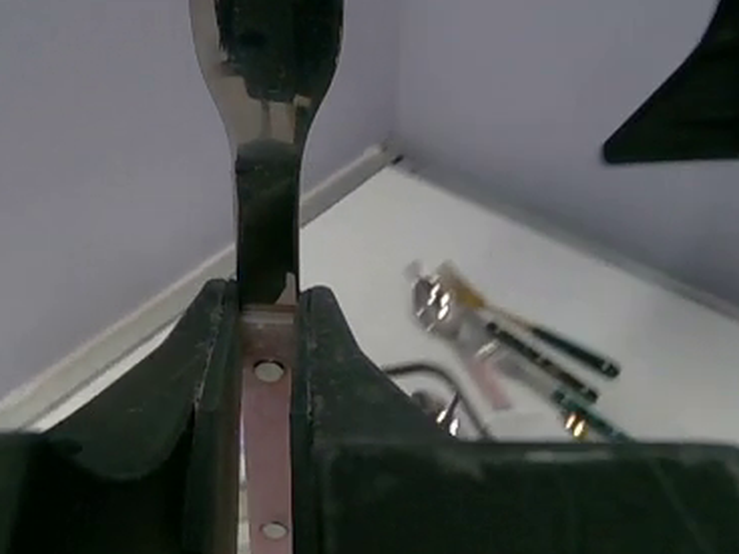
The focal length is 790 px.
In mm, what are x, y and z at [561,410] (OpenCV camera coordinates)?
(162, 112, 696)

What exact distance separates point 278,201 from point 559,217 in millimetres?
823

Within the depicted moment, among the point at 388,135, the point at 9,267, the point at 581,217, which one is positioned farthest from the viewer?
the point at 388,135

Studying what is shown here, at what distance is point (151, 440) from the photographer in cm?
7.7

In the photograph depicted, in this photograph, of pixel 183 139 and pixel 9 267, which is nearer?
pixel 9 267

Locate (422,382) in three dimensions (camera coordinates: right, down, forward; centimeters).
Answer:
(4.6, 9.2, 71.3)

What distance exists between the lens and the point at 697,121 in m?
0.435

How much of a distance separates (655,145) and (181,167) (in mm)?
416

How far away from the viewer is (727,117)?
1.407 ft

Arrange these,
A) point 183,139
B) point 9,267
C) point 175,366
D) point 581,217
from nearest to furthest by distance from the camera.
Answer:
point 175,366
point 9,267
point 183,139
point 581,217

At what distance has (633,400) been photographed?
0.715 m

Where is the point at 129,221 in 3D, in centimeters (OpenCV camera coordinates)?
(-21.1, -4.8, 67.4)

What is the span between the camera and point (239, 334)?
0.124 metres

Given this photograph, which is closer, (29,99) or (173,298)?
(29,99)

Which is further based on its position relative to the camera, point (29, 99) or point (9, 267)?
point (9, 267)

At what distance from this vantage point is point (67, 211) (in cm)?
60.9

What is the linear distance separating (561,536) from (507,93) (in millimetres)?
879

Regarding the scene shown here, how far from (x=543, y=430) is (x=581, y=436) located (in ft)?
0.102

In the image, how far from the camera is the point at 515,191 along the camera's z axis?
3.065 ft

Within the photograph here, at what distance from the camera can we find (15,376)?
0.643 m

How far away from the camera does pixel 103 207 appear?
0.639 m

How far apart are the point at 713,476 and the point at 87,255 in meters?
0.664

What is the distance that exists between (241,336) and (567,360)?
0.659 meters
